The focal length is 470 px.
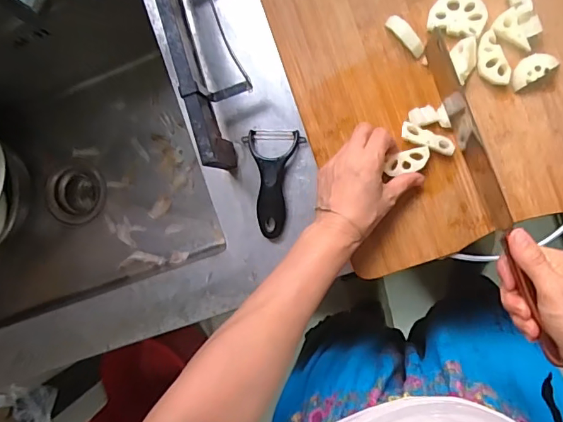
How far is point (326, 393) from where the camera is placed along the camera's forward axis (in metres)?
0.529

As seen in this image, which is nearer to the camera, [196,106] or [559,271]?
[559,271]

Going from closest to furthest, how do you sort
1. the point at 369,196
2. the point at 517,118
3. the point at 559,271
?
the point at 559,271 → the point at 369,196 → the point at 517,118

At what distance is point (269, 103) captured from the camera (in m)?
0.556

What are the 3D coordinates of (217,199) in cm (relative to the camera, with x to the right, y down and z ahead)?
(-7.5, -1.4, 56.5)

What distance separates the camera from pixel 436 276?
52.07 inches

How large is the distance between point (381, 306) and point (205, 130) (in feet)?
3.248

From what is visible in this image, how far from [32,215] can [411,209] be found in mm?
688

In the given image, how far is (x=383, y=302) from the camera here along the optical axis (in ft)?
4.363

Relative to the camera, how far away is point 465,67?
0.485m

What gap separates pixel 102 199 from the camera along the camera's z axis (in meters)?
0.827

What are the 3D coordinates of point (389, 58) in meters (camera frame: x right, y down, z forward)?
(0.118, -0.165, 0.511)

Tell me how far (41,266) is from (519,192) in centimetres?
81.1

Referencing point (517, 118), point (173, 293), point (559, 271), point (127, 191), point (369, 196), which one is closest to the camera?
point (559, 271)

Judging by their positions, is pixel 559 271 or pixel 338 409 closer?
pixel 559 271

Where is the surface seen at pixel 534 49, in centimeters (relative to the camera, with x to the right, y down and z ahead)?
(26.4, -16.9, 48.9)

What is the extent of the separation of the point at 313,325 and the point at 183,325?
709 mm

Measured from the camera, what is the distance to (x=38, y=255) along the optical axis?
0.883 meters

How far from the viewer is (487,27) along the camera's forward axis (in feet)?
1.598

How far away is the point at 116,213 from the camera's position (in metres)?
0.818

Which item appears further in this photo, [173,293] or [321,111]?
[173,293]

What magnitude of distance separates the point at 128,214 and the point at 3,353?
28.2 cm

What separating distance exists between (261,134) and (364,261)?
187mm
